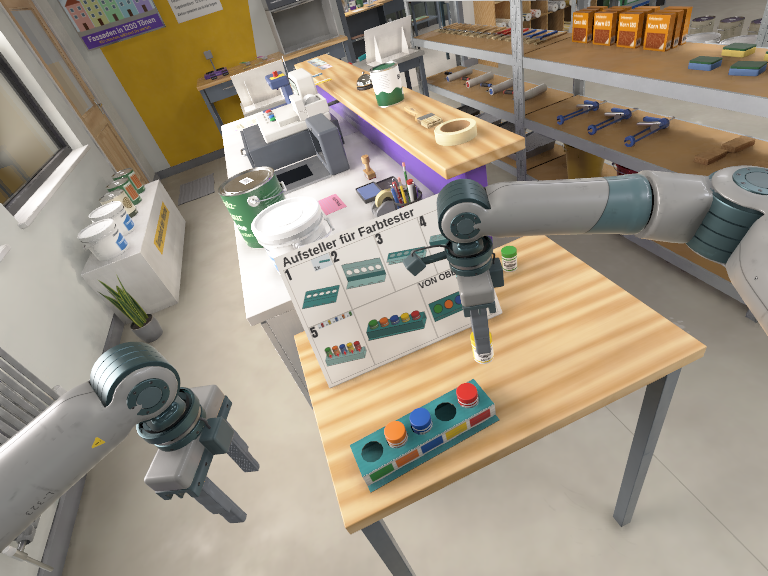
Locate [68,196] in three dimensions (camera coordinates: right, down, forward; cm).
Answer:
(-220.0, -63.8, 288.3)

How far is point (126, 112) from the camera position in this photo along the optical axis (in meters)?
4.731

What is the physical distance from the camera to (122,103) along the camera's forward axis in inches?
183.99

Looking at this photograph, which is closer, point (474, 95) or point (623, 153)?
point (623, 153)

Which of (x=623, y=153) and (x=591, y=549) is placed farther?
(x=623, y=153)

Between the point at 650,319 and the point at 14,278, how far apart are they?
2666mm

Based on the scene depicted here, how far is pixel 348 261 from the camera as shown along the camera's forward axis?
870 millimetres

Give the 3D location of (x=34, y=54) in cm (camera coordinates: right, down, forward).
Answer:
(-275.2, -183.9, 325.6)

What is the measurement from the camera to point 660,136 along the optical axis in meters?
2.069

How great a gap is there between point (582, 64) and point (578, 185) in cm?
198.6

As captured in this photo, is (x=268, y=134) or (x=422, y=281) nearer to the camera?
(x=422, y=281)

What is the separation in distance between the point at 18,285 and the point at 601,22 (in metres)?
3.277

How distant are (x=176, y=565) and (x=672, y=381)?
5.707ft

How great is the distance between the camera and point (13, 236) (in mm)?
2170

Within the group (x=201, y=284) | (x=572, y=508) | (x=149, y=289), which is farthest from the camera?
(x=201, y=284)

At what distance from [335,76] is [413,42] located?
6.839 ft

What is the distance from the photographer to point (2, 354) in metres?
1.634

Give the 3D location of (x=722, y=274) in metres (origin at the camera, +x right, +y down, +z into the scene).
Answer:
(1.485, -0.059, 1.814)

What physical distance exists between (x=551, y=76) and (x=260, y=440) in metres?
4.802

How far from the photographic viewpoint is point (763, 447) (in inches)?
53.86

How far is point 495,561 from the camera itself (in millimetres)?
1306

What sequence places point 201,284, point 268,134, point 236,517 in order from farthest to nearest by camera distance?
1. point 201,284
2. point 268,134
3. point 236,517

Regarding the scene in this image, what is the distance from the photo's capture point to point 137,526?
5.547ft
